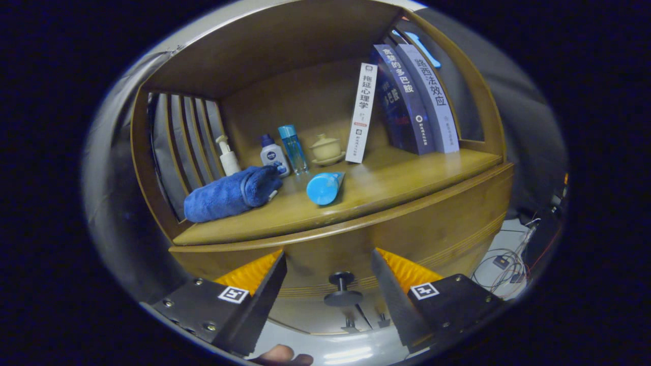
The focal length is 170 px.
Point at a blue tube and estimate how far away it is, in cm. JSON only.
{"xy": [324, 186], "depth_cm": 16.1}
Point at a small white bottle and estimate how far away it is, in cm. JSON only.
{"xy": [273, 155], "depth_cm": 39.9}
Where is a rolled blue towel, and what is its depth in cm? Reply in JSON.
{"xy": [231, 194], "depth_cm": 20.6}
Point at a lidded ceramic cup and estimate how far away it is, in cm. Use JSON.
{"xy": [326, 148], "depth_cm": 36.1}
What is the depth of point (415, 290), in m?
0.063
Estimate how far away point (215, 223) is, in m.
0.209
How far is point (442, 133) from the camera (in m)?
0.202
